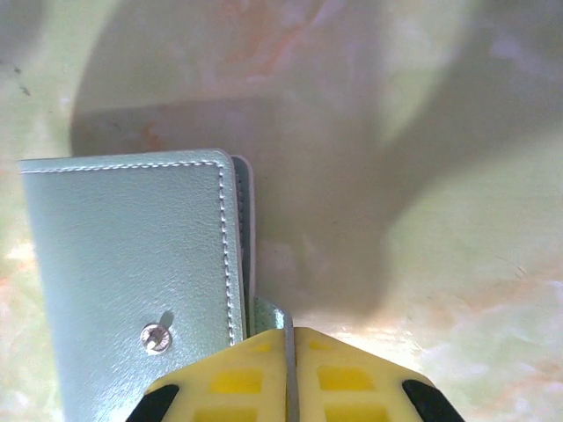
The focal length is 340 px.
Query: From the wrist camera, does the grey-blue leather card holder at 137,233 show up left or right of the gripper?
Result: Left.
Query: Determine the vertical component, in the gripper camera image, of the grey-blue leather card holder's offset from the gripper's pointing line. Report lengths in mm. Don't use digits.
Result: Up: twenty-nine millimetres.
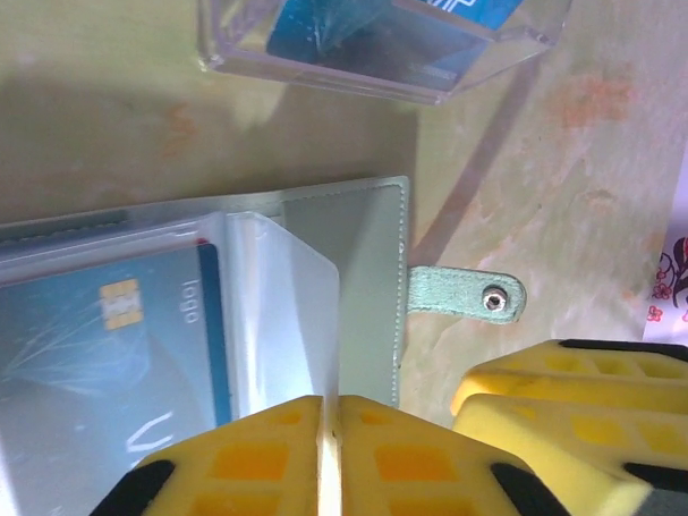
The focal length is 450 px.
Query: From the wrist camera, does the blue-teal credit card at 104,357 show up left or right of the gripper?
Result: Left.
